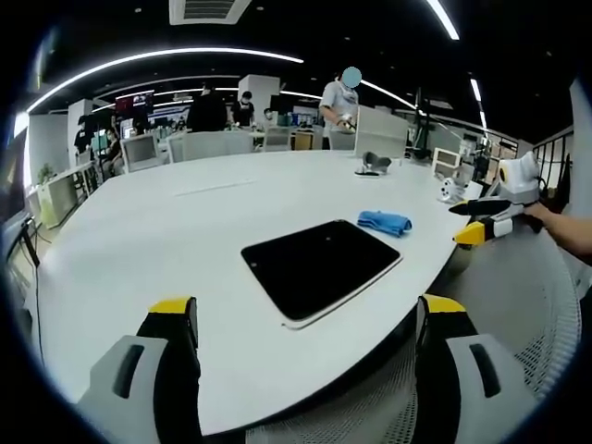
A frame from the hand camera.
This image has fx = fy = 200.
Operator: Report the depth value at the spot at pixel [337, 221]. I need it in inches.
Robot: Somewhere near 16.3 inches.
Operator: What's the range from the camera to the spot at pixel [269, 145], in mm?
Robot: About 2831 millimeters.
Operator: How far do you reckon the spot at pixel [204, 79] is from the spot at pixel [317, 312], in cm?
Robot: Roughly 655.0 centimeters.
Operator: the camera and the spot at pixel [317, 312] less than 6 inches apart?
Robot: No.
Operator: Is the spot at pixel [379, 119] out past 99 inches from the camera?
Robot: No.
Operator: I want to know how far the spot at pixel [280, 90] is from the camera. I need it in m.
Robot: I'd estimate 5.204 meters.
